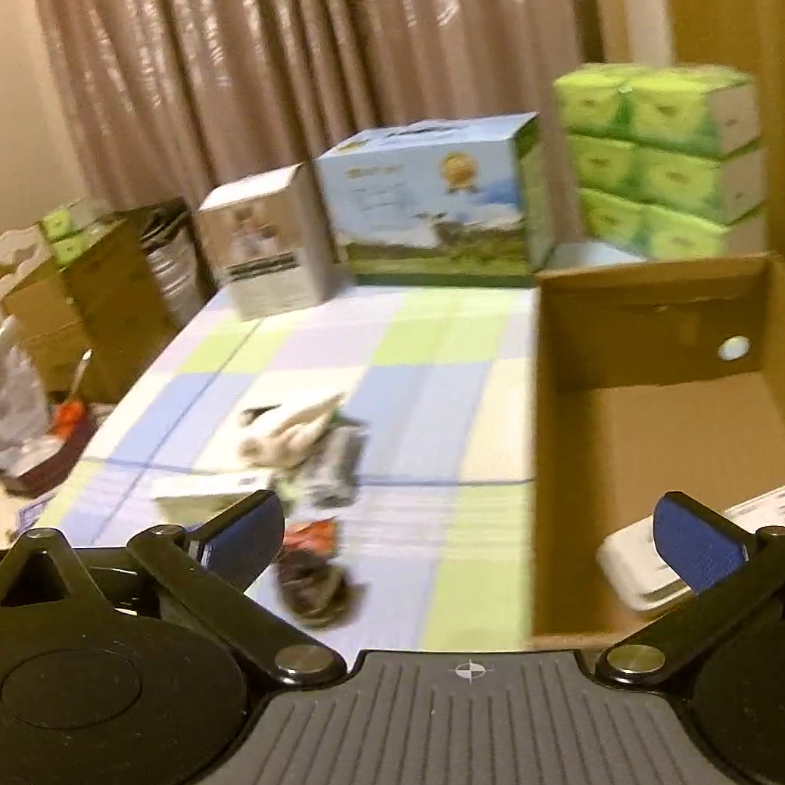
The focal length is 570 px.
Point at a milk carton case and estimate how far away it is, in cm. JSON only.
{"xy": [431, 200], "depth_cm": 70.0}
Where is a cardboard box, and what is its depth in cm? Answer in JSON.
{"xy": [263, 227], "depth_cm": 72.5}
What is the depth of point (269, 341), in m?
0.74
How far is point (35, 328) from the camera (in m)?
1.13
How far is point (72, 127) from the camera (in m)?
1.58
